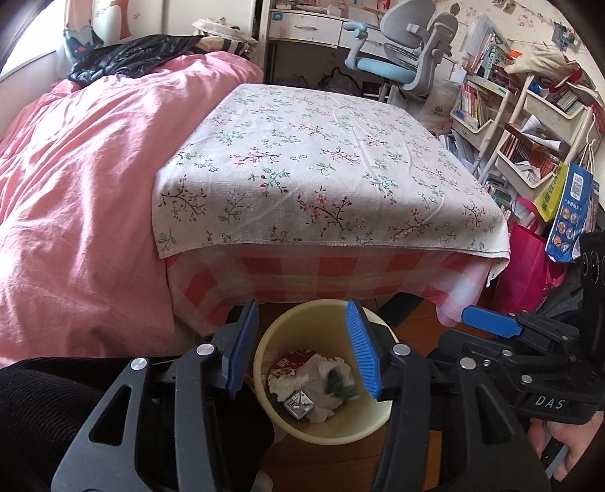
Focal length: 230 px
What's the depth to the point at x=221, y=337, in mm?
88 mm

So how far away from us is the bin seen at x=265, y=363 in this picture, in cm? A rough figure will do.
30 cm

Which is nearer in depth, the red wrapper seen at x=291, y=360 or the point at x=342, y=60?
The red wrapper seen at x=291, y=360

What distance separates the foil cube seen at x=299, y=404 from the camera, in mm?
343 mm

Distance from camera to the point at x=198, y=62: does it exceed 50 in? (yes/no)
No

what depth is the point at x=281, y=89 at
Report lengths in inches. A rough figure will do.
20 in

